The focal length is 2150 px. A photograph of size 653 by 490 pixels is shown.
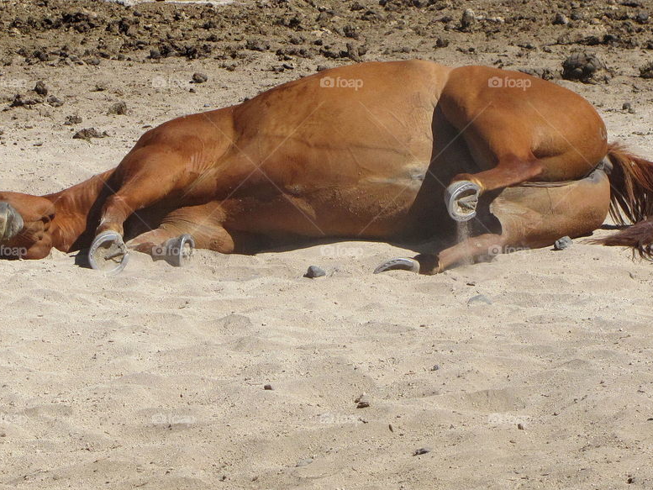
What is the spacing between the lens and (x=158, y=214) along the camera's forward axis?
460 inches

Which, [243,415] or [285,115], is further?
[285,115]

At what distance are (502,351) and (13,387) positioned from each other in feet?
5.87

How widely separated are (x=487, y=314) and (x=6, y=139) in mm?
6906

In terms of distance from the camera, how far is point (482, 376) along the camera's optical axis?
7368 mm

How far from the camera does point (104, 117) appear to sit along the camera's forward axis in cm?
1634

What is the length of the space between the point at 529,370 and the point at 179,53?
41.8 feet

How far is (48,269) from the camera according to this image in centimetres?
1037

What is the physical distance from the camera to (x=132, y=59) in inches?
770

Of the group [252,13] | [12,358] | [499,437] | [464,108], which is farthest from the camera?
[252,13]

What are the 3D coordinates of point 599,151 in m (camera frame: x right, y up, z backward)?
(1.42, 0.49, -11.20)

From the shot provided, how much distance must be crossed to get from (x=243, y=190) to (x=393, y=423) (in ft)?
15.5

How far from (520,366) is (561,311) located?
1403 millimetres

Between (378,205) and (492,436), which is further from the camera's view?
(378,205)

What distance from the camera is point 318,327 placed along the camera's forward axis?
341 inches

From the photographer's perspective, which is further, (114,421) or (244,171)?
(244,171)

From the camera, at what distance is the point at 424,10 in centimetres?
2292

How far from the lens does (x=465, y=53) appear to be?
20001 mm

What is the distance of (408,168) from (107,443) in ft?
15.2

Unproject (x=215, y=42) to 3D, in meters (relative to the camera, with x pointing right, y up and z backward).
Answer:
(-1.07, 1.95, -20.69)

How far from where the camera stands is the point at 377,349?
26.4ft

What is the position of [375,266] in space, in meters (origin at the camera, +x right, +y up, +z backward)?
(0.24, -0.10, -10.55)

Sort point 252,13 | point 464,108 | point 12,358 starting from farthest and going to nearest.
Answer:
point 252,13
point 464,108
point 12,358
